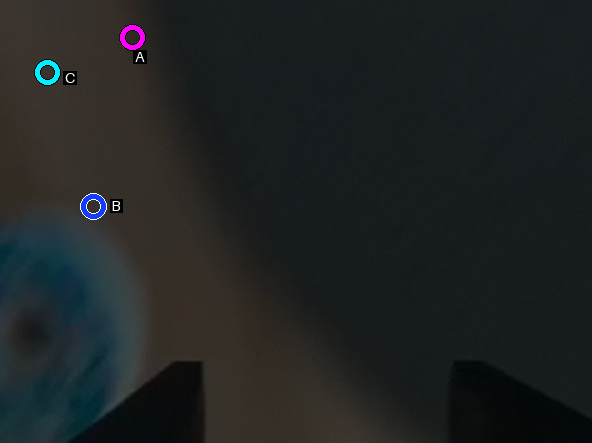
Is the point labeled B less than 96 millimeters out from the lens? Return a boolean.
false
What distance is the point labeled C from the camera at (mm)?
179 millimeters
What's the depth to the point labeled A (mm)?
173 millimeters
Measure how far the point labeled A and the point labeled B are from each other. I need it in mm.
36 millimeters
